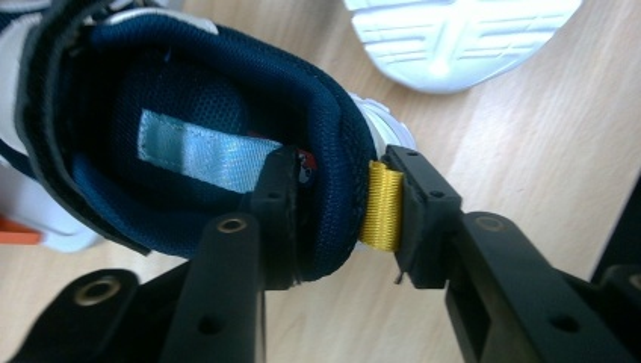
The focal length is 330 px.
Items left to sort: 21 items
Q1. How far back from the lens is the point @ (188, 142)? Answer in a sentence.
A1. I'd say 10.9 centimeters.

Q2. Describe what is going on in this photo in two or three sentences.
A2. A black gripper is pinching the rim of a navy blue shoe, with one jaw inside the shoe and the other against a yellow tab on the outside. A white, ridged shoe sole is partly visible at the top. The surface below is pale and looks like wood.

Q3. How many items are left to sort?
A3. There are 21 items left to sort.

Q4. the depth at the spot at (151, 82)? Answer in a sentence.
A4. I'd say 9.8 centimeters.

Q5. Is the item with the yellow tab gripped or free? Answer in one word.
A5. Gripped

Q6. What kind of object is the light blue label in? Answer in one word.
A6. Shoe

